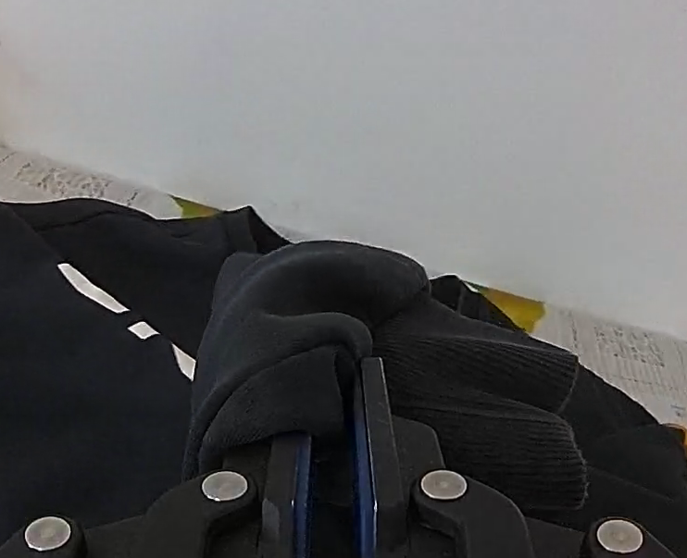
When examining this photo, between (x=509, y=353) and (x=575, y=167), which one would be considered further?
(x=575, y=167)

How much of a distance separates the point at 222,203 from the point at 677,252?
0.38 m

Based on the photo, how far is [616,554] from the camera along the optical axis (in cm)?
6.6

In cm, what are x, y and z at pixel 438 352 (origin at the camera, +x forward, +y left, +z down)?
(14.5, -2.4, 1.9)

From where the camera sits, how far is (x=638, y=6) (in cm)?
30.9

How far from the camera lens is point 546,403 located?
150 millimetres

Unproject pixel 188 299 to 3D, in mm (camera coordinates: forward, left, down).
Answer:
(351, 97, 14)

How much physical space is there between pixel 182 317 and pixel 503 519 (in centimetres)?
29.0

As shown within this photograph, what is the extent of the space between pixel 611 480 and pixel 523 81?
25.9 cm

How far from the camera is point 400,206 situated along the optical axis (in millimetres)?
432

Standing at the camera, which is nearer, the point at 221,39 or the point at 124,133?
the point at 221,39

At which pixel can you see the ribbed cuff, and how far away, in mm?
[489, 386], 148 mm

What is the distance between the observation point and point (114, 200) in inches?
16.39

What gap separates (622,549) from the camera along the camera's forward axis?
2.65 inches

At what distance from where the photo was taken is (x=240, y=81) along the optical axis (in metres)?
0.38

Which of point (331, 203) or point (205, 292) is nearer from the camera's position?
point (205, 292)

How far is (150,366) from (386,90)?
23.6 cm

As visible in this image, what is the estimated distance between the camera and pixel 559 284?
45.9cm
